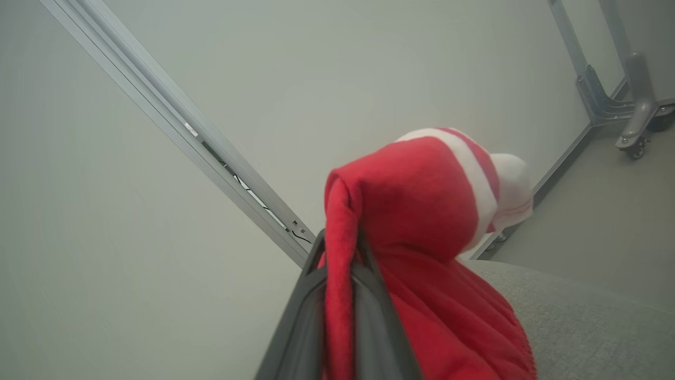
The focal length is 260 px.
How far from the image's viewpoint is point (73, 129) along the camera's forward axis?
0.42 m

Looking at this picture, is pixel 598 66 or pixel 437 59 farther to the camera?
pixel 598 66

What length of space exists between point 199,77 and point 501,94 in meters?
0.71

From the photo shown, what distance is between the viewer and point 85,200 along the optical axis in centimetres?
44.0

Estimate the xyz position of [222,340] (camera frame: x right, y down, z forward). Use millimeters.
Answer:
(-241, 268, 540)

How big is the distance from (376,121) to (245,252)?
401mm

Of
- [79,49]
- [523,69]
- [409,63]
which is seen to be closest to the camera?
[79,49]

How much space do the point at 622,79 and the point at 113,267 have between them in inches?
55.94

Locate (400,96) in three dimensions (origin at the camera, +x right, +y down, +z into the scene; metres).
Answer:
(0.141, -0.262, 0.591)

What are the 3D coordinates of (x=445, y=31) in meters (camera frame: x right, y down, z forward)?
(0.250, -0.421, 0.600)

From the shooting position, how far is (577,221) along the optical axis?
1.994 feet

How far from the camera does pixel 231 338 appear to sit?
54.4cm

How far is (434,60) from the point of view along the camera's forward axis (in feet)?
1.97

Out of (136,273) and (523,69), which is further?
(523,69)

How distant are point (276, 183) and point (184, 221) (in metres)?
0.19

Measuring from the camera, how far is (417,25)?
578mm

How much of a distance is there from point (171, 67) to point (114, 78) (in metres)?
0.09

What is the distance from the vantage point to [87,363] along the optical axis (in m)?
0.47

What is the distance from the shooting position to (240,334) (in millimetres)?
550

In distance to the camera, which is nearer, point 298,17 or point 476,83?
point 298,17

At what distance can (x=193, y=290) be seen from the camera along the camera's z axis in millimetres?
513

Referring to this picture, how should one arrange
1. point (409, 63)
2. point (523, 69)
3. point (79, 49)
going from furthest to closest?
point (523, 69) > point (409, 63) > point (79, 49)

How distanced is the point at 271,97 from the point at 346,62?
177 millimetres
